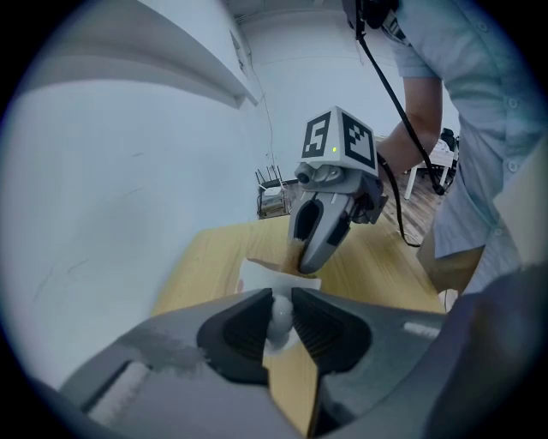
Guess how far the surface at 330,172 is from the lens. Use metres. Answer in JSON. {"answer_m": 0.131}
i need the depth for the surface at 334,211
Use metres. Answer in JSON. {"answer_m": 0.126}
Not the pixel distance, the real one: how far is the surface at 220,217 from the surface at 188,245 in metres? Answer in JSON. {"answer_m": 0.277}
